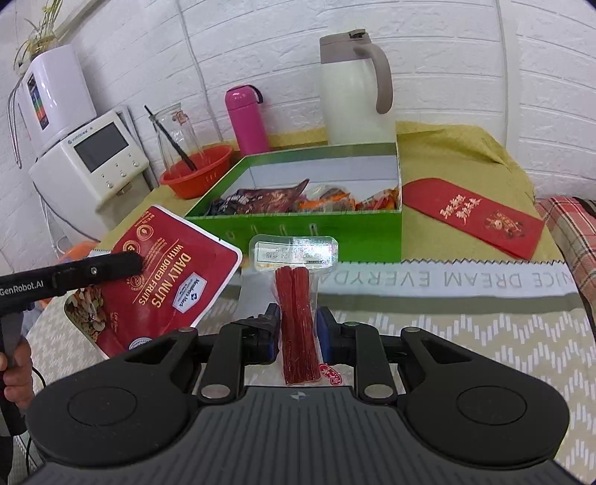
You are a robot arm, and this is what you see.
Checking the white thermal jug seen at x=354, y=93 against the yellow cloth seen at x=447, y=157, the one with less depth is the white thermal jug.
Checking the red nut pouch seen at x=164, y=276 against the red envelope seen at x=473, y=218, the one with less depth is the red nut pouch.
Checking the pink flask seen at x=246, y=119 against the surface at x=338, y=357, the one with less depth is the surface at x=338, y=357.
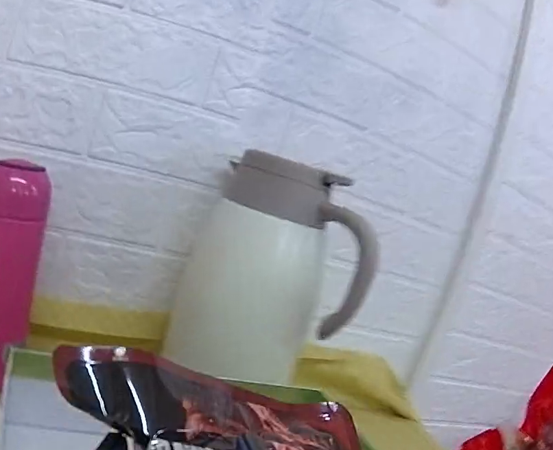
Checking the dark brown foil packet seen at x=199, y=447 against the surface at x=425, y=9, the one with less depth is the dark brown foil packet seen at x=199, y=447.
Checking the surface at x=358, y=156 against the surface at x=306, y=288, the one with less depth is the surface at x=306, y=288.
Checking the surface at x=278, y=220 against the surface at x=170, y=279, the one with less depth is the surface at x=278, y=220.
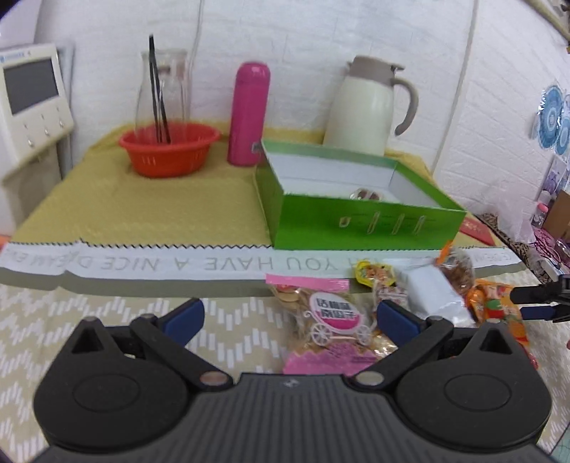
Checking the orange bowl seen at x=169, y=150 against the pink flask seen at x=248, y=114, the one with less depth is the orange bowl.
Checking the green box seen at x=363, y=221 against the surface at x=179, y=30, the one with less depth is the green box seen at x=363, y=221.
Checking the cream jug seen at x=367, y=107 against the pink-labelled biscuit bag seen at x=328, y=321, the one with less depth is the pink-labelled biscuit bag.
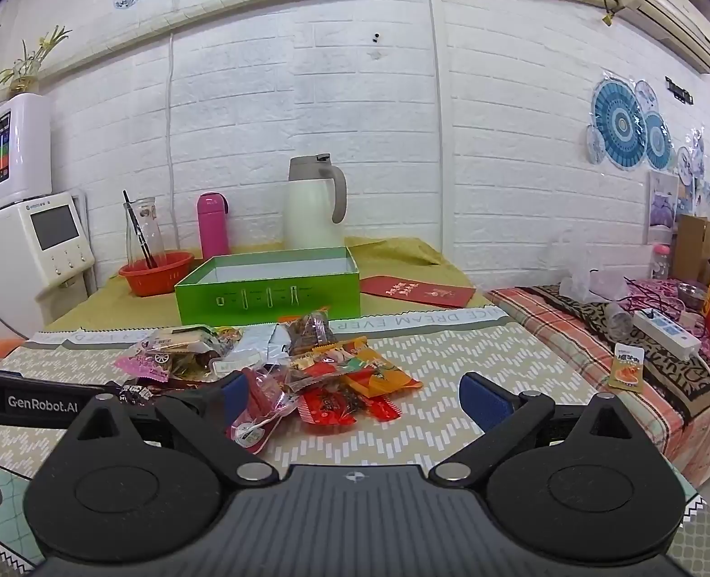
Checking the red envelope seen at x=416, y=290 against the surface at x=403, y=246, the one with less depth is the red envelope seen at x=416, y=290.
Checking the cluttered bed seen at x=568, y=337 against the surface at x=579, y=203, the one with less depth is the cluttered bed seen at x=568, y=337.
Checking the surface at x=562, y=138 against the surface at x=68, y=339, the one with less depth is the surface at x=68, y=339.
